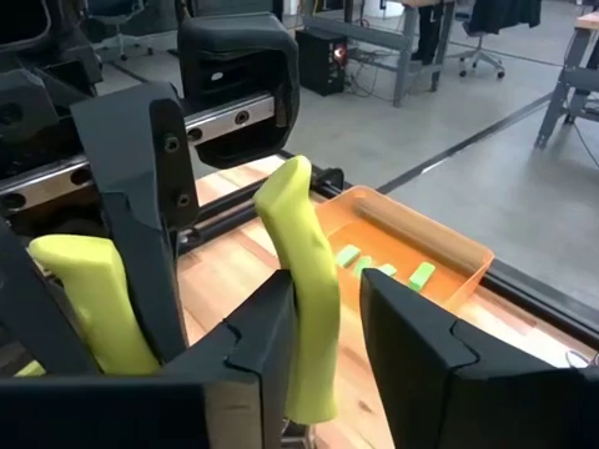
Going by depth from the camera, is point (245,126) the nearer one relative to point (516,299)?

yes

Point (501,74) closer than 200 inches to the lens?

yes

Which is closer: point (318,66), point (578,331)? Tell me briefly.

Point (578,331), I think.

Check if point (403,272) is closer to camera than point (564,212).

yes

